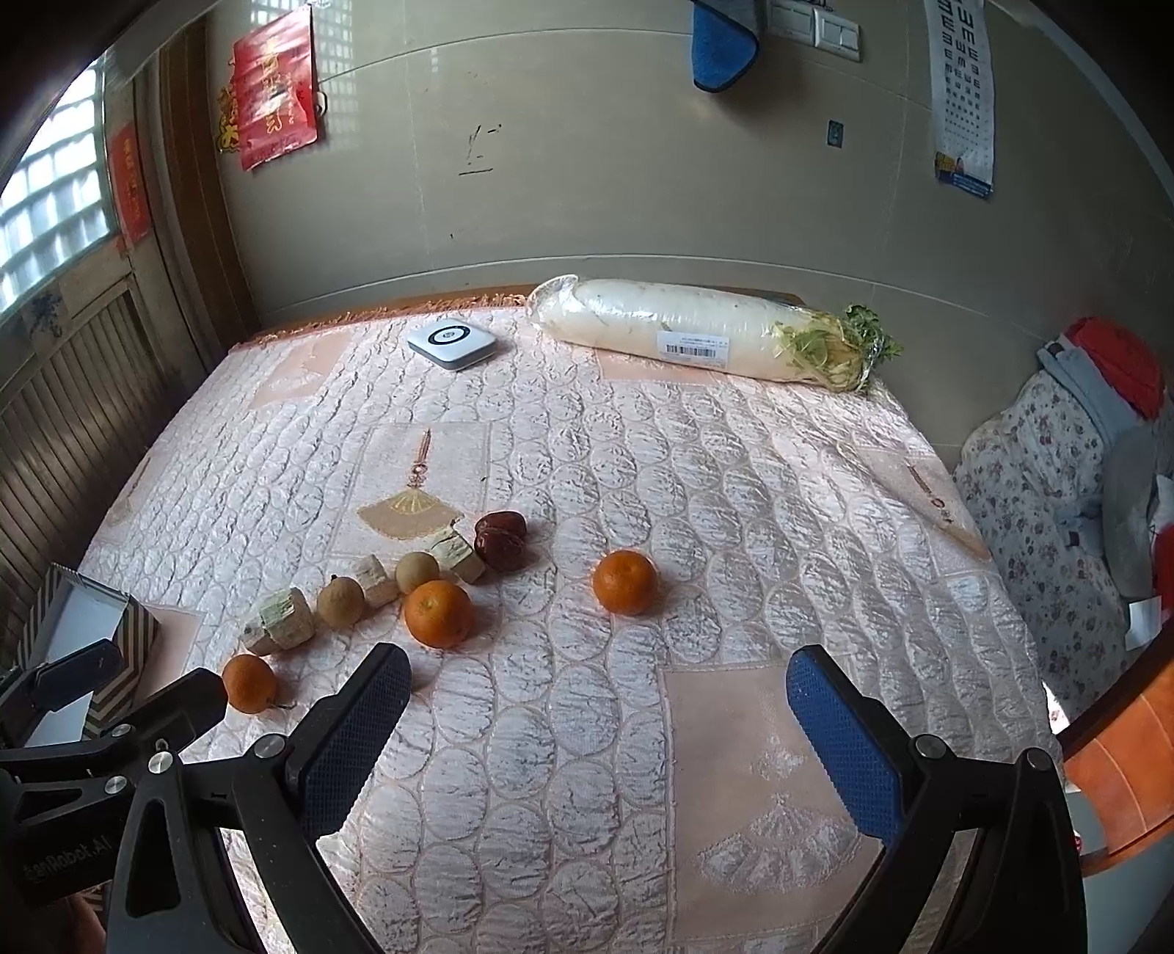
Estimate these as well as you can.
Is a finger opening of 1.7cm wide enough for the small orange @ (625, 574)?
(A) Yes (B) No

(B) No

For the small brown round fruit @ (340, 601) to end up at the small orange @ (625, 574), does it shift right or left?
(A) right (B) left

(A) right

